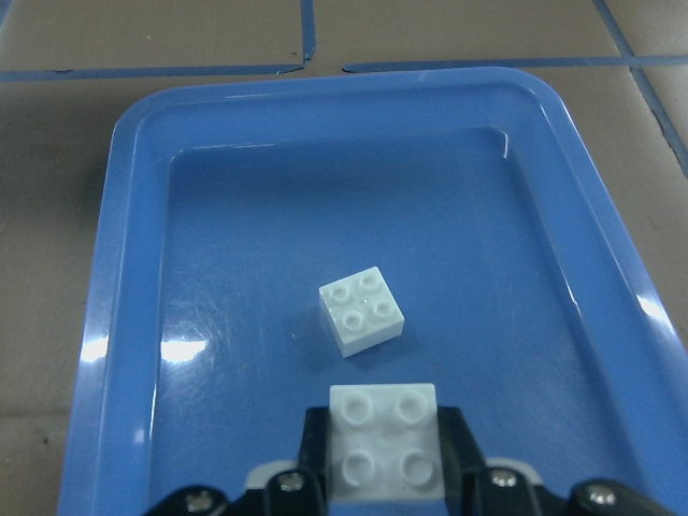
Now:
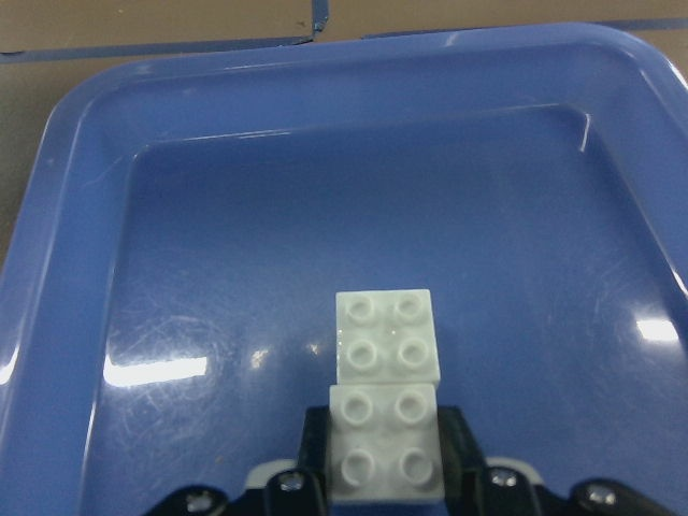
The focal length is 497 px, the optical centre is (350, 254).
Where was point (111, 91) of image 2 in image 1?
[157, 112]
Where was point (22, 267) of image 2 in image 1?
[109, 239]
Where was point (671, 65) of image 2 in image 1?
[561, 101]
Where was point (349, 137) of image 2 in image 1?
[332, 147]
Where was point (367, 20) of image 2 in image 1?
[346, 52]
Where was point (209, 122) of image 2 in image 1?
[227, 134]
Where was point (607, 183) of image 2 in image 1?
[516, 185]
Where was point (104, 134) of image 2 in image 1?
[152, 143]
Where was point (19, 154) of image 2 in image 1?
[81, 155]
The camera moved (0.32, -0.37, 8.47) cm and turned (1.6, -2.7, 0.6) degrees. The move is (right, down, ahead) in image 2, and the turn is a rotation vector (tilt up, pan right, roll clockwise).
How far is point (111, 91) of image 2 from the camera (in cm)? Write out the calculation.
Match in image 1: (157, 112)
Lens distortion: small
Without the rotation = (157, 112) rotated by (-1.6, 2.7, -0.6) degrees = (183, 131)
Disparity in x = 183 - 111 = 72 px
Pixels from centre = 183 - 350 = -167 px
Depth = (focal length * move right - pixels from centre * move ahead) / disparity = (497 * 0.32 - (-167) * 8.47) / 72 = (159.04 - (-1414.49)) / 72 = 1573.53 / 72 = 21.9 cm
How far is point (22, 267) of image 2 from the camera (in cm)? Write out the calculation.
Match in image 1: (109, 239)
Lens distortion: small
Without the rotation = (109, 239) rotated by (-1.6, 2.7, -0.6) degrees = (137, 255)
Disparity in x = 137 - 22 = 115 px
Pixels from centre = 137 - 350 = -213 px
Depth = (focal length * move right - pixels from centre * move ahead) / disparity = (497 * 0.32 - (-213) * 8.47) / 115 = (159.04 - (-1804.11)) / 115 = 1963.15 / 115 = 17.1 cm
